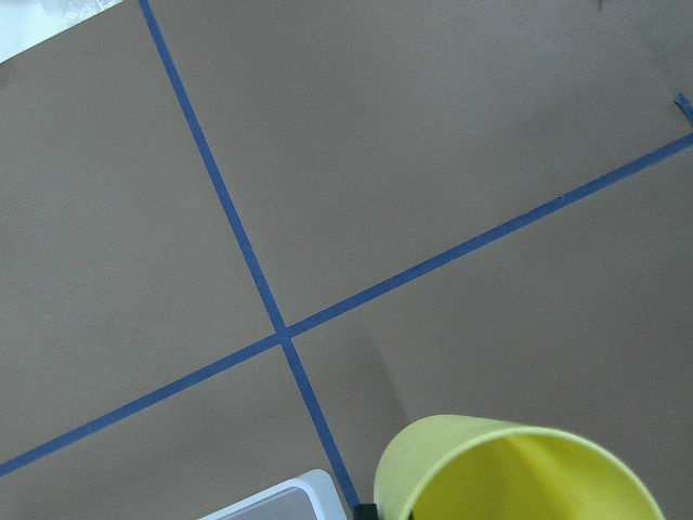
**Question:** Is point <67, 124> at a shallower depth than point <545, 401>?
[A] No [B] Yes
**Answer:** [A]

**Question:** From the camera, how far is point <617, 362>?
[A] 186 mm [B] 87 mm [C] 394 mm
**Answer:** [C]

**Question:** How far apart are point <67, 124> and point <545, 401> in real space, point to point?
[A] 330 mm [B] 513 mm
**Answer:** [B]

**Question:** Does point <266, 356> fall at a range of less than 200 mm from the camera?
[A] No [B] Yes
**Answer:** [A]

